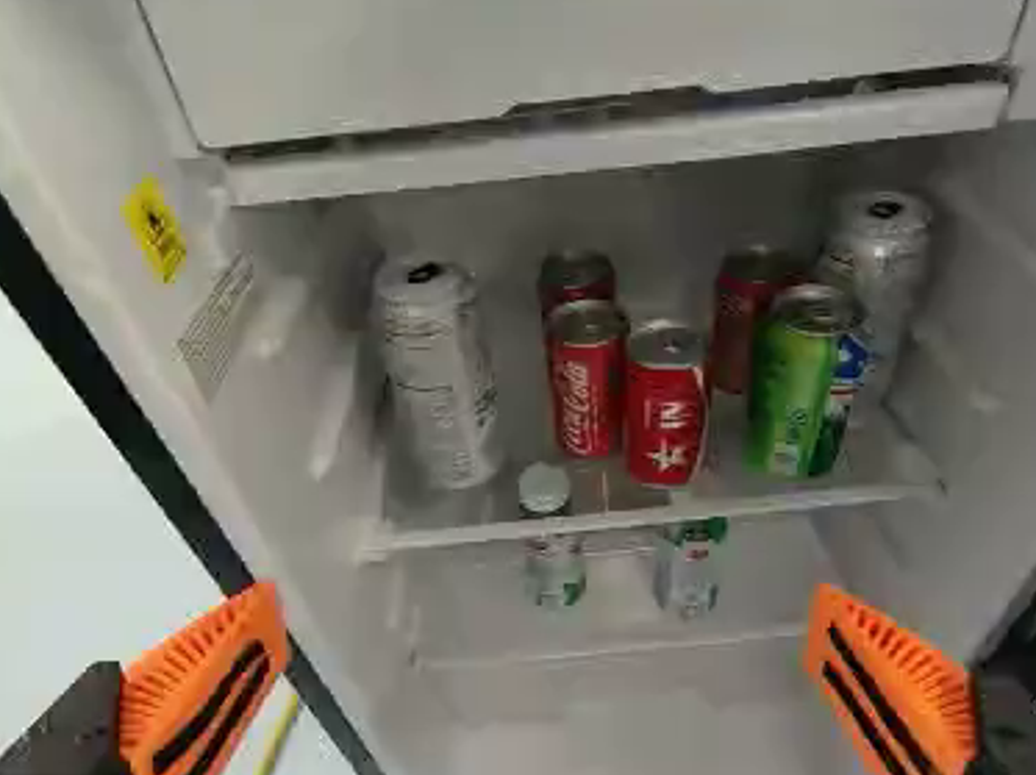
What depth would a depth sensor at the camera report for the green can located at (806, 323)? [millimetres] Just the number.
386
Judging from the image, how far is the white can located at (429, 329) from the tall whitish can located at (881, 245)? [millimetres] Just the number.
270
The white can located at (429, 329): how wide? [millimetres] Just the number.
62
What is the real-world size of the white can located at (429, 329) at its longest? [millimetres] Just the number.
155
